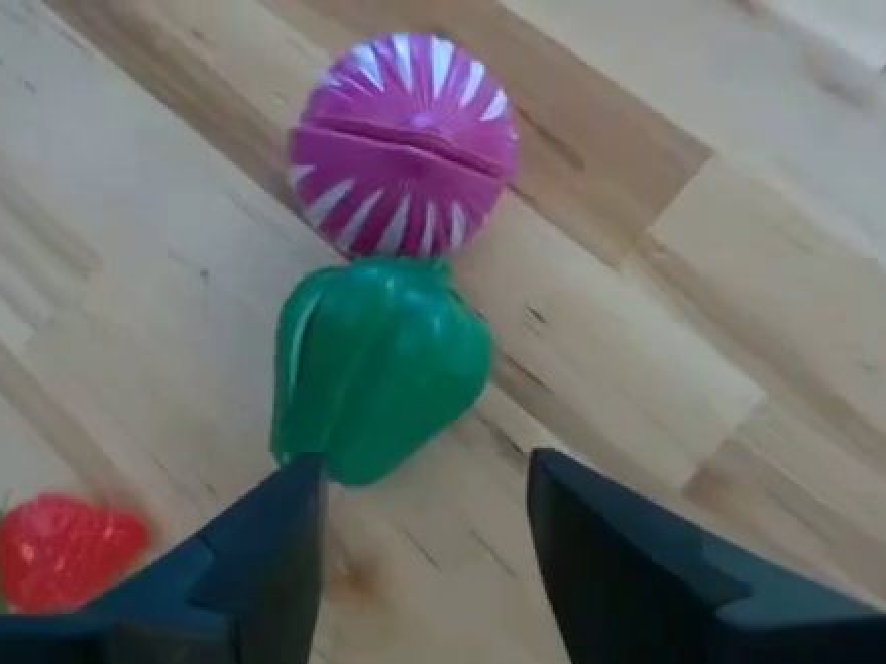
Once the picture is rotated 180 degrees, which would have the larger top-origin y pixel value, the green pepper near (382, 374) or the strawberry near (71, 549)? Return JSON. Answer: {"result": "the green pepper"}
If I put my fingers on the right side of the strawberry near (71, 549), from the camera's view, are they between the strawberry near (71, 549) and the green pepper near (382, 374)? Return JSON. Answer: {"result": "yes"}
In a horizontally flipped copy of this image, which side of the strawberry near (71, 549) would the magenta onion be on, right or left? Return JSON. Answer: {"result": "left"}
